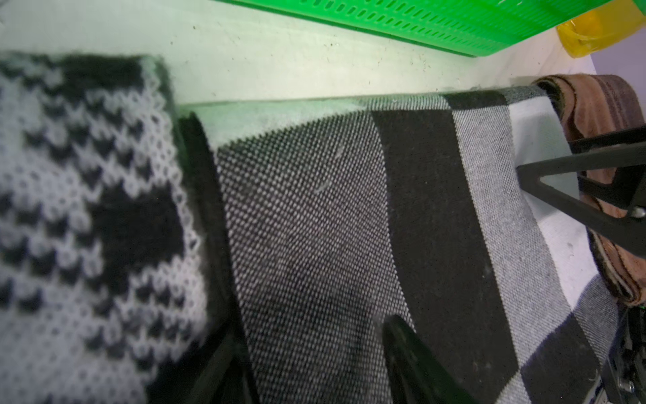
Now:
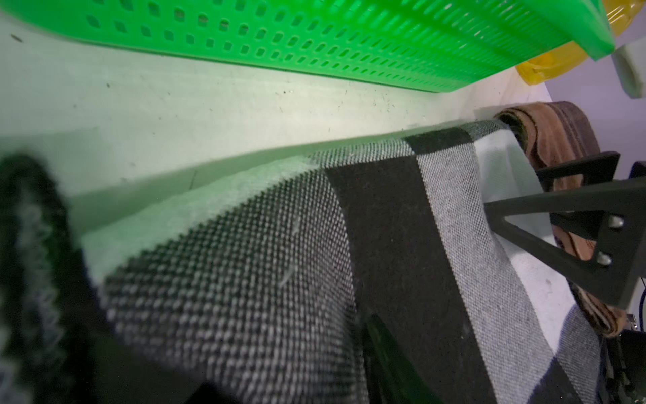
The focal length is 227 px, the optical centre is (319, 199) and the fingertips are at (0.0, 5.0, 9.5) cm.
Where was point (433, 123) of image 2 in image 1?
[466, 87]
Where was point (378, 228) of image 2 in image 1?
[415, 169]
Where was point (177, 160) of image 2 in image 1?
[246, 94]
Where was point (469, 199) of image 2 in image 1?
[498, 159]
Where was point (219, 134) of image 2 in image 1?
[278, 77]
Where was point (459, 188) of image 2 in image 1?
[490, 147]
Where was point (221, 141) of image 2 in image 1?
[280, 83]
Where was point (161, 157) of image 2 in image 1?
[235, 90]
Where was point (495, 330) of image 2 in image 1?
[515, 277]
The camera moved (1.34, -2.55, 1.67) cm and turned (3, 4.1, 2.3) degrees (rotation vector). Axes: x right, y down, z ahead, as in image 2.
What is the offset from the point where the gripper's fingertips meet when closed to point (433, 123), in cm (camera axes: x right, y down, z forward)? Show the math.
Same point in image 1: (466, 87)
Lens distortion: small, but non-square pixels can throw off triangulation
Estimated depth ≈ 20.0 cm
Right of the camera ≈ 10.0 cm
Down from the camera ≈ -6.3 cm
Offset = (right, down, depth) - fingertips = (10.0, -6.3, 20.0) - (0.0, 5.0, 9.5) = (10.0, -11.3, 10.5) cm
Between the fingers? no
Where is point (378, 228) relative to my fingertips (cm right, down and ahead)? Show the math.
Same point in image 1: (415, 169)
Lens distortion: small
With the camera's turn undone = (415, 169) rotated by (-3, -4.1, -2.3) degrees = (395, 178)
Disparity in y = 178 - 228 = -50 px
Pixels from centre = 178 - 199 = -21 px
Depth = (focal length * move down - pixels from centre * move ahead) / disparity = (227 * (-2.55) - (-21) * 1.67) / (-50) = (-578.85 - (-35.07)) / (-50) = -543.78 / (-50) = 10.9 cm
Right of the camera = (x - centre x) * depth / focal length = (378 - 319) * 10.9 / 227 = 2.8 cm
Down from the camera = (y - centre y) * depth / focal length = (228 - 199) * 10.9 / 227 = 1.4 cm
Offset = (right, down, depth) - fingertips = (2.8, 1.4, 10.9) - (0.0, 5.0, 9.5) = (2.8, -3.6, 1.4) cm
Between the fingers? no
